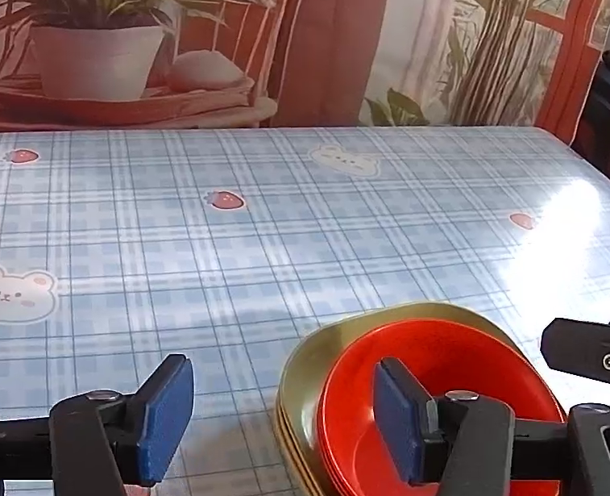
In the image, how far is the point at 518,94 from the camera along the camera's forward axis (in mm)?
814

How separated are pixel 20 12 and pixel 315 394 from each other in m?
0.48

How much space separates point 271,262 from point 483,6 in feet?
1.62

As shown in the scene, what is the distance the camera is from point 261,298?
403mm

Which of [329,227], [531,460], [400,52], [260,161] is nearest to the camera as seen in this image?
[531,460]

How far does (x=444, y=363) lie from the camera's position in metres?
0.30

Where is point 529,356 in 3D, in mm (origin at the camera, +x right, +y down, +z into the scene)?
(159, 77, 402)

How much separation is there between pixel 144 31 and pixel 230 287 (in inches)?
13.27

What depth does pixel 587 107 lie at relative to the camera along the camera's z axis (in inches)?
38.39

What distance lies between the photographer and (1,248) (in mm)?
386

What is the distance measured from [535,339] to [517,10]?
1.650 ft

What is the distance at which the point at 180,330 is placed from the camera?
0.37 meters

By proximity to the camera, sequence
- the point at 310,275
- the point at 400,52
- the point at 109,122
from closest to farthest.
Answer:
1. the point at 310,275
2. the point at 109,122
3. the point at 400,52

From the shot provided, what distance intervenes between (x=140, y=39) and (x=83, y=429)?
0.58m

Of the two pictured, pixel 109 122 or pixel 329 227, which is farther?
pixel 109 122

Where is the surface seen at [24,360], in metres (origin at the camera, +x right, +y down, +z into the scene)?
(-0.163, 0.067, 0.321)

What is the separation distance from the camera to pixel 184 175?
1.646 feet

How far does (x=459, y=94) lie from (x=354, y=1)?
221 mm

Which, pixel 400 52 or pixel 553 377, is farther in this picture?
pixel 400 52

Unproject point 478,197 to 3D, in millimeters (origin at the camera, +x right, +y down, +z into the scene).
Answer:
(164, -47, 556)

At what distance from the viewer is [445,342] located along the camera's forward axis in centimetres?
29.6

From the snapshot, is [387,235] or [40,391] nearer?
[40,391]

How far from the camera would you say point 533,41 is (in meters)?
0.76
